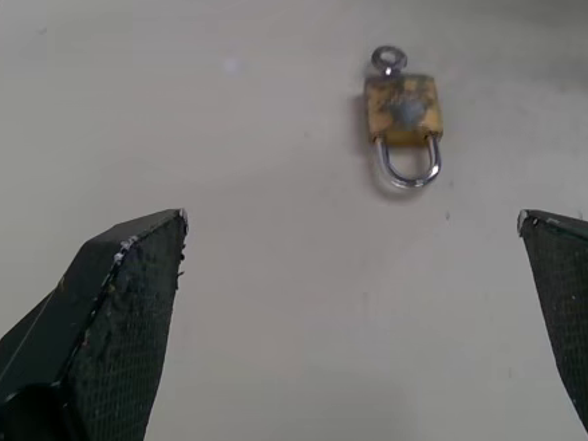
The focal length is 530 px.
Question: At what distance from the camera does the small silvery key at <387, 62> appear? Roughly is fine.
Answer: From the viewpoint of this photo, the small silvery key at <387, 62> is 18 cm away.

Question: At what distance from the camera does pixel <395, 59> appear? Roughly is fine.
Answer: From the viewpoint of this photo, pixel <395, 59> is 18 cm away.

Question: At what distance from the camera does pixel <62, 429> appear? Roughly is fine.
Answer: From the viewpoint of this photo, pixel <62, 429> is 6 cm away.

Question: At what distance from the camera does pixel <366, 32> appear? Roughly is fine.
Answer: From the viewpoint of this photo, pixel <366, 32> is 18 cm away.

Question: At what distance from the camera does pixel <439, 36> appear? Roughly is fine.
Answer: From the viewpoint of this photo, pixel <439, 36> is 18 cm away.

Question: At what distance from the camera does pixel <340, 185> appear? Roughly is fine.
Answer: From the viewpoint of this photo, pixel <340, 185> is 16 cm away.

